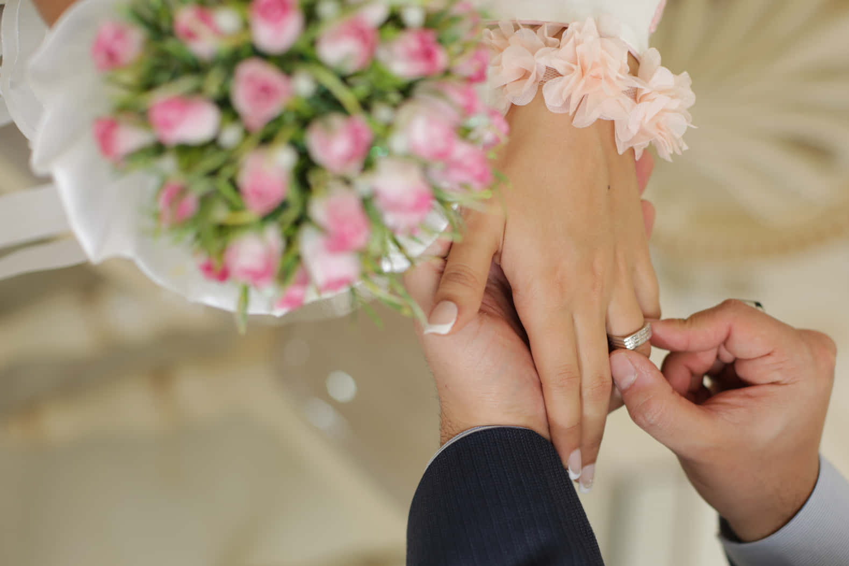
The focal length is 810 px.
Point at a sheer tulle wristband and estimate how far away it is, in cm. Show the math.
Location: (591, 80)
Endpoints: (484, 39), (690, 120)
Apparent size = √((690 − 484)² + (120 − 39)²) = 221 px
Physical size ≈ 9.5 cm
Distance from the camera = focal length × physical size ÷ apparent size = 810 × 9.5 ÷ 221 = 34.8 cm
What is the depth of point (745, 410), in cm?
35.9
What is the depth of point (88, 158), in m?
0.24
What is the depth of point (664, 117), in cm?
35.4
